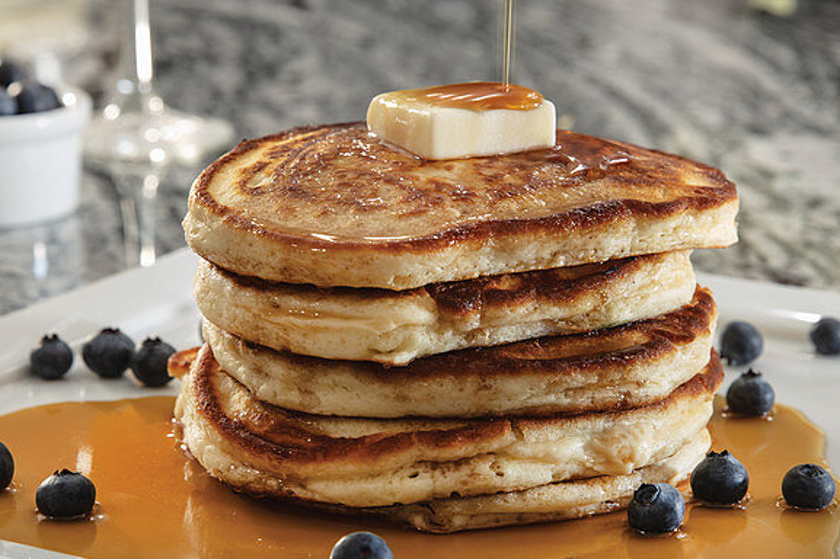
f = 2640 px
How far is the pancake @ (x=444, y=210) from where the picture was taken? Around 21.2 in.
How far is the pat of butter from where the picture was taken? Around 22.4 in.
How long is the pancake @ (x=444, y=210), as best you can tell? Around 4.5 in.
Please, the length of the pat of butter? Around 1.6 in.
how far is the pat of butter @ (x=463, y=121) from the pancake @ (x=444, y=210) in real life Around 1.4 in.
